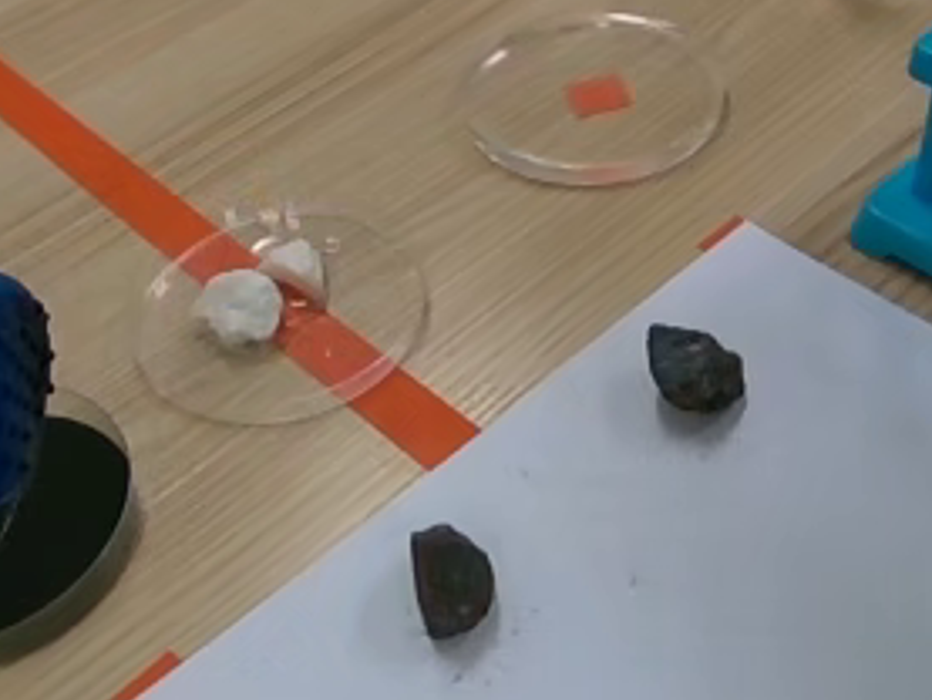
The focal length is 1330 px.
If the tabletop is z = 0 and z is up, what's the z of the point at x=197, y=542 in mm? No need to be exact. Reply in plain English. Relative to the tabletop, the height of the point at x=197, y=542 is 0mm.
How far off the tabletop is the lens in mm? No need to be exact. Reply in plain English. The lens's height over the tabletop is 283mm.
